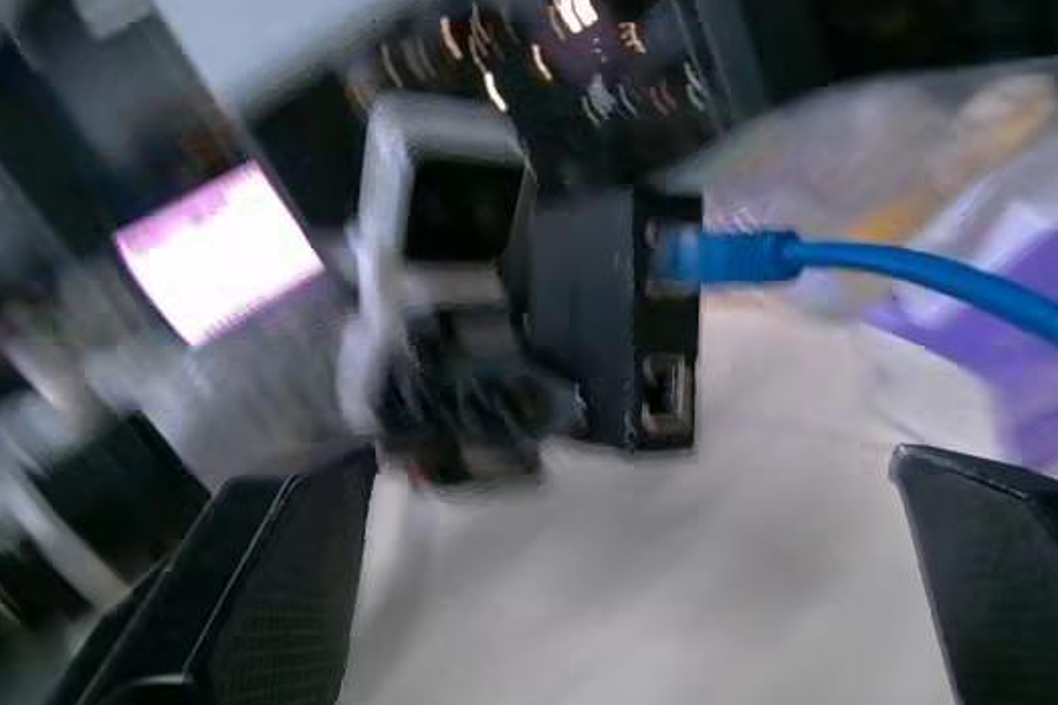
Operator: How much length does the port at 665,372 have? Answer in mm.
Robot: 19mm
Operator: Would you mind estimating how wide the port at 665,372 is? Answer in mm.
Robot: 12mm
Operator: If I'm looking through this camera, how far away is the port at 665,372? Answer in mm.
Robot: 187mm
